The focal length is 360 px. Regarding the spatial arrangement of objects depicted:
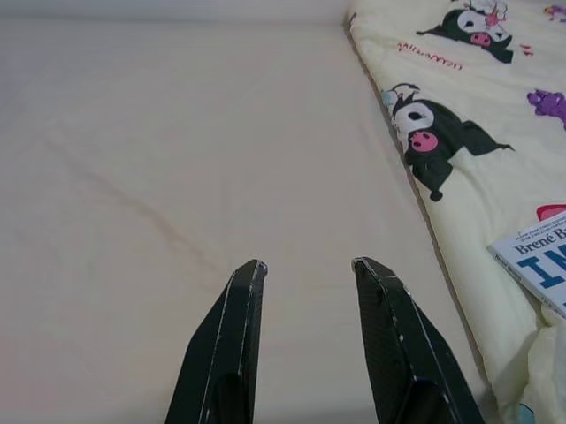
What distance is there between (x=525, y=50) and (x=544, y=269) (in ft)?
1.958

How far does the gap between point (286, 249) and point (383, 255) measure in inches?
4.97

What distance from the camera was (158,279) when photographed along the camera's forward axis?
424mm

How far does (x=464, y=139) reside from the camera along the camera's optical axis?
55.5 centimetres

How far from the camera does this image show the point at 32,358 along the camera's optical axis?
1.188 ft

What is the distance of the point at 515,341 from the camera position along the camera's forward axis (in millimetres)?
365

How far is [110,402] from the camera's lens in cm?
34.6

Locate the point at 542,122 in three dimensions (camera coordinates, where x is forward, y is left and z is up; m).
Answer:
(0.613, -0.441, 0.153)

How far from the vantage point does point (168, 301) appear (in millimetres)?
410

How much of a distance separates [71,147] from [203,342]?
1.917ft

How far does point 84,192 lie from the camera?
0.497 meters

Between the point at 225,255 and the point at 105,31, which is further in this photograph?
the point at 105,31

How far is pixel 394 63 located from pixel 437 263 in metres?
0.444

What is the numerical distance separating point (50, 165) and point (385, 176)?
497mm

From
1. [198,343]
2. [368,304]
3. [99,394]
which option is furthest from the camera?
[99,394]

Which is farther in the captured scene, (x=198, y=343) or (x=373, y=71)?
(x=373, y=71)

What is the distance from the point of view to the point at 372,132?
630mm

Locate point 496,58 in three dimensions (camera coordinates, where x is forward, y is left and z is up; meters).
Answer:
(0.747, -0.442, 0.319)

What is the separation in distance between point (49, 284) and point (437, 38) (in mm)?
845

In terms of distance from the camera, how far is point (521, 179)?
1.693ft

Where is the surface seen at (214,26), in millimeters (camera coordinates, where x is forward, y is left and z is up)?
(860, 167, 442)

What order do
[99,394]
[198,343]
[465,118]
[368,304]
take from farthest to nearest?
1. [465,118]
2. [99,394]
3. [368,304]
4. [198,343]

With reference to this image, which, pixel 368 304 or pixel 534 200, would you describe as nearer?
pixel 368 304
